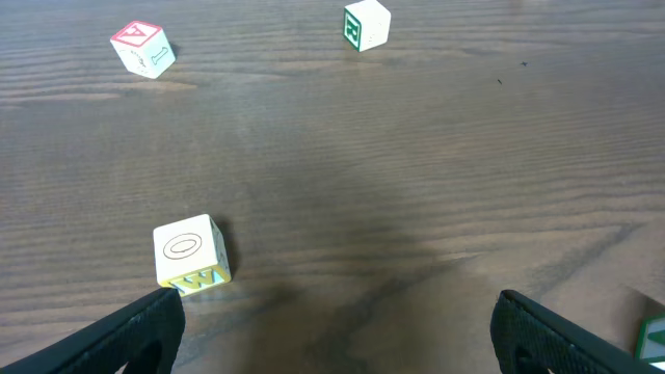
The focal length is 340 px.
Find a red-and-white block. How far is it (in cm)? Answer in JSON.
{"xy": [139, 42], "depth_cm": 26.2}
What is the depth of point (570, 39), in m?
0.324
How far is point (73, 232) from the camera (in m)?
0.207
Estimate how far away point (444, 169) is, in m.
0.238
